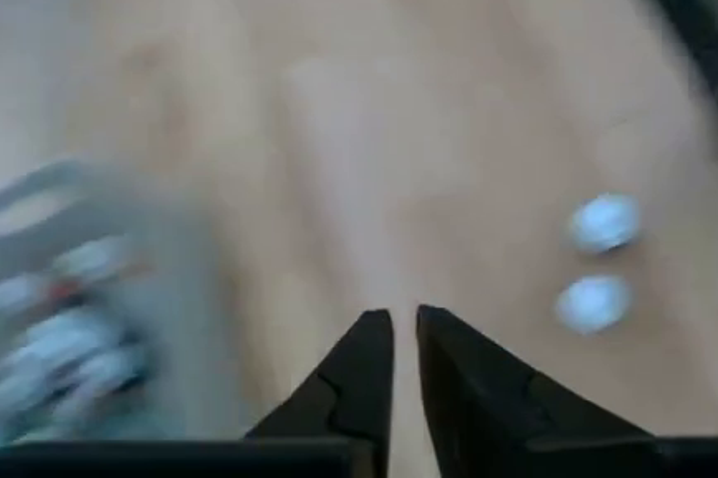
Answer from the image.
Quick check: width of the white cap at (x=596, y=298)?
0.028 m.
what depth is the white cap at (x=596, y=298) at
0.211 m.
